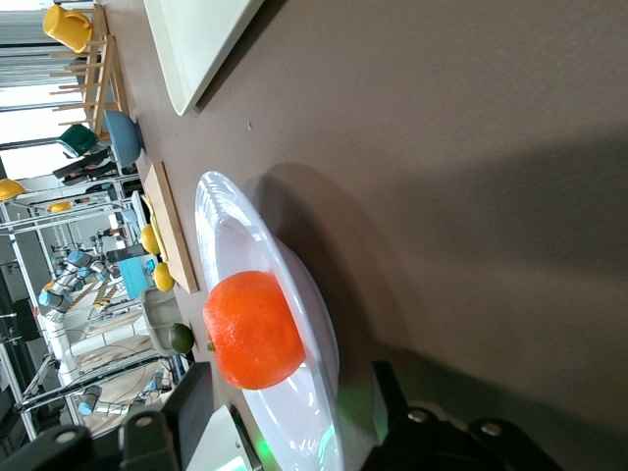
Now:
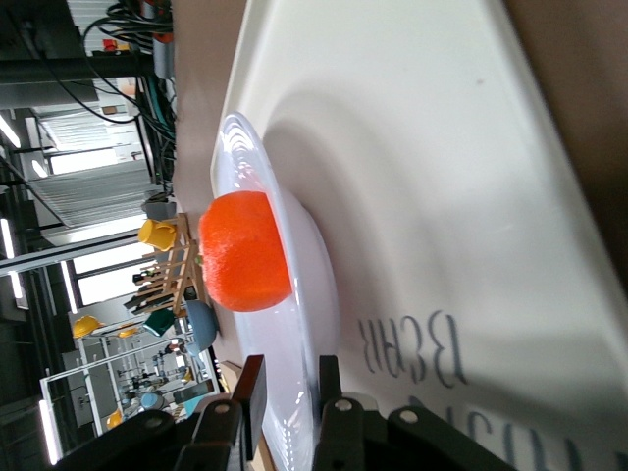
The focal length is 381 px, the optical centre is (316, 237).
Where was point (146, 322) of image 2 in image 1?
[63, 139]
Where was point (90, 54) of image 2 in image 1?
out of view
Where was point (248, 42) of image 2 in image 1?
out of view
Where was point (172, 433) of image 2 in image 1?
on the gripper
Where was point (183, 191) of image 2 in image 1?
out of view
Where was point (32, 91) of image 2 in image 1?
out of view
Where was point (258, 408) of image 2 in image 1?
on the gripper
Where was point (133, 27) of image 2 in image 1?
out of view
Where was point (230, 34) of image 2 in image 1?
out of view
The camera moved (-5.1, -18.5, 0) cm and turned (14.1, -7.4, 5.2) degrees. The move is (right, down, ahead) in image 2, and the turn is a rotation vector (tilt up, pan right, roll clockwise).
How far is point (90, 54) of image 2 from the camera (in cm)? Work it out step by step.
Match in image 1: out of view, so can't triangulate
Depth ≈ 75.2 cm
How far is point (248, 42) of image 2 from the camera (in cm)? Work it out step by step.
Match in image 1: out of view, so can't triangulate
Depth ≈ 23.5 cm
